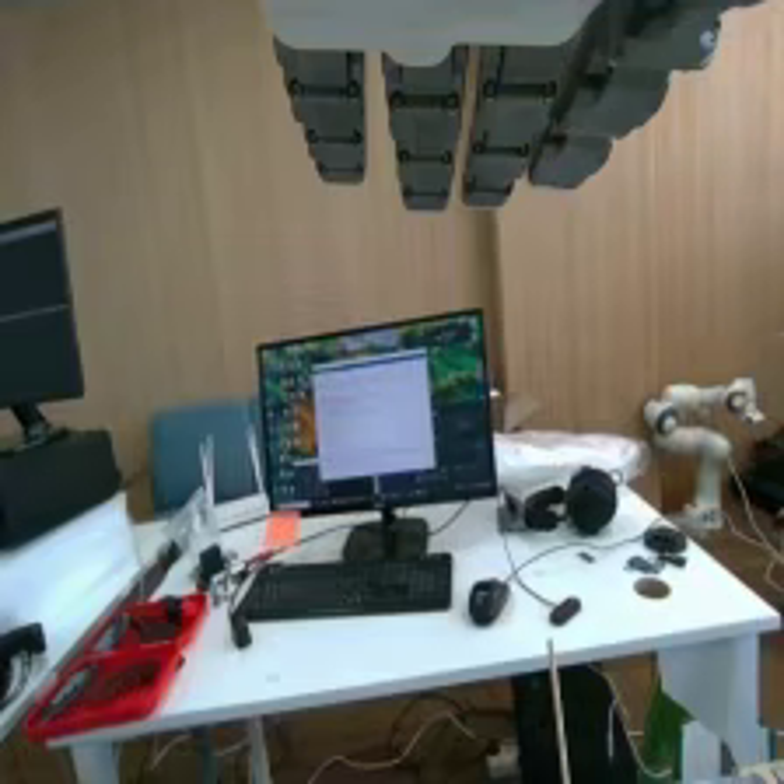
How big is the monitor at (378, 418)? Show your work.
Real size ≈ 53.6 cm
Edge pixels: (263, 427), (486, 411)
Size in pixels = √((486 − 263)² + (427 − 411)²) = 224 px
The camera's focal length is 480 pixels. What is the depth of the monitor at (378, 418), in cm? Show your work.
Distance = focal length × real size / size in pixels = 480 × 53.6 / 224 = 114.9 cm
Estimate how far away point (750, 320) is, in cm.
276.0
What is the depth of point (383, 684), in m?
0.77
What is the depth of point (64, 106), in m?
2.58
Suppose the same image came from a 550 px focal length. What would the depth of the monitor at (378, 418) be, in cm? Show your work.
Distance = focal length × real size / size in pixels = 550 × 53.6 / 224 = 131.6 cm
